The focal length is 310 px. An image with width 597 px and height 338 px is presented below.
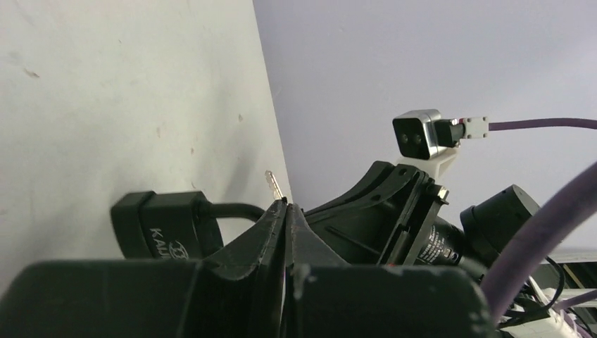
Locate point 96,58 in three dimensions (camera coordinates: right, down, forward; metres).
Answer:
(-0.107, -0.061, 0.161)

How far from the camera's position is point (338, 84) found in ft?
1.866

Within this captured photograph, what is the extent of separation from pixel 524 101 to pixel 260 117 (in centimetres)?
49.4

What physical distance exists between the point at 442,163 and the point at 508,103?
417mm

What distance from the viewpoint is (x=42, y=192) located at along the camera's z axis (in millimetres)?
127

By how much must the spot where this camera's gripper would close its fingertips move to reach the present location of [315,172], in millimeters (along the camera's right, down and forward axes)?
(45, -18, 521)

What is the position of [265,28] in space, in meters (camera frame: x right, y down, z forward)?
(-0.054, -0.250, 0.527)

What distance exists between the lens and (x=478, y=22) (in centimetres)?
49.9

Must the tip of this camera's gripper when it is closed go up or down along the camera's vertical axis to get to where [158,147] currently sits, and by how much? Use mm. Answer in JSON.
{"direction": "up", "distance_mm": 34}

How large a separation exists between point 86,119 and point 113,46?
1.99 inches

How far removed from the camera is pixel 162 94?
8.55 inches

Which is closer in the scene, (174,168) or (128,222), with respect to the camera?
(128,222)

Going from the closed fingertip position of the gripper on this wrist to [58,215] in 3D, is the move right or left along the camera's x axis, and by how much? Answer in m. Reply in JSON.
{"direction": "left", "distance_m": 0.100}

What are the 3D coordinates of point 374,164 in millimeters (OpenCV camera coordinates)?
(76, -8, 295)

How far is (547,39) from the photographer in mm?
506

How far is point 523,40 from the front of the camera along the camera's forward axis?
50.8cm

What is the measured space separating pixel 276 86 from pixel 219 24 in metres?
0.253

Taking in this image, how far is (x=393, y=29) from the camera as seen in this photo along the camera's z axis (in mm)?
515

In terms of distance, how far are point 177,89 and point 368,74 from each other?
407 millimetres

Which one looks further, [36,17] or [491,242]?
[491,242]

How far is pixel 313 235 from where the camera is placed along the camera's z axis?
0.325 ft

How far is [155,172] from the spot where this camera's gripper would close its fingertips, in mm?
105

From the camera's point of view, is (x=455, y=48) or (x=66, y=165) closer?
(x=66, y=165)

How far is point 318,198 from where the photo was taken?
2.319ft

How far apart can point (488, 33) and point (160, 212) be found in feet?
1.914

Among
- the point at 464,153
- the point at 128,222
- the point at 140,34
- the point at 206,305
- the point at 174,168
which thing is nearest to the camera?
the point at 206,305

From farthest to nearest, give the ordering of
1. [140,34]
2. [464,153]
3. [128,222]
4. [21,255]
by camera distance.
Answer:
[464,153] → [140,34] → [128,222] → [21,255]
